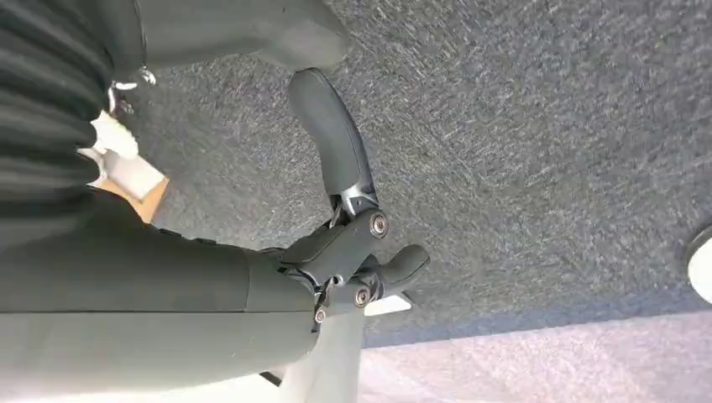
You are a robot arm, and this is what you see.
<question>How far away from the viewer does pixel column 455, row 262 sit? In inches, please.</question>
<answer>Roughly 40.7 in</answer>
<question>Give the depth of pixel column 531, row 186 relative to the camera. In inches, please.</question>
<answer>Roughly 30.6 in</answer>
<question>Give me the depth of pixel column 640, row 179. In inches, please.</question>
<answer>Roughly 27.7 in</answer>
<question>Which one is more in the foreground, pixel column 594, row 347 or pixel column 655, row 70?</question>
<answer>Pixel column 655, row 70</answer>
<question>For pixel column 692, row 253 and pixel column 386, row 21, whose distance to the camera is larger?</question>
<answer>Pixel column 692, row 253</answer>
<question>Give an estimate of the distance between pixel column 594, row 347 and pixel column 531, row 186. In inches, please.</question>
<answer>Roughly 30.4 in</answer>
